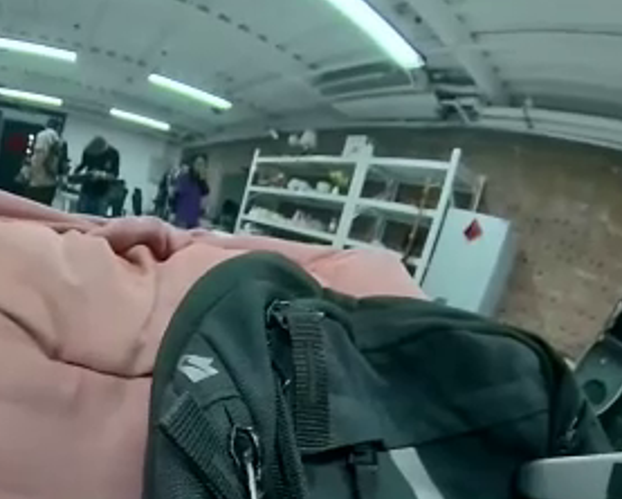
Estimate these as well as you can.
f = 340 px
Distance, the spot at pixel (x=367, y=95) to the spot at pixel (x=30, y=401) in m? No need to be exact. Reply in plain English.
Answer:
It comes to 4.3 meters.
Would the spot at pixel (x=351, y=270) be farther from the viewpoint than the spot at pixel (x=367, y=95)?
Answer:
Nope.
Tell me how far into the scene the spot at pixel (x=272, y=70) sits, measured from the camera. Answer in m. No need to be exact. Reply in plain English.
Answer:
4.4 meters or so.
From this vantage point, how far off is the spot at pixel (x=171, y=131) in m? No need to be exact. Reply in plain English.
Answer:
5.6 meters.
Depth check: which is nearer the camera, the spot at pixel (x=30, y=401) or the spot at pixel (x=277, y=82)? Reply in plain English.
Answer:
Closer: the spot at pixel (x=30, y=401)
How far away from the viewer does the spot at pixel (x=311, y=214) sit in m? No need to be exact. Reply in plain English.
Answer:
Close to 4.5 meters.
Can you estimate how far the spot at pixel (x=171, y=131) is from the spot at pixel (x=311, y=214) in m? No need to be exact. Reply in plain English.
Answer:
About 3.0 meters apart.
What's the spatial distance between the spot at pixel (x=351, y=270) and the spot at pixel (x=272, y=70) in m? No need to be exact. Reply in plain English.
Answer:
Best guess: 4.7 meters.
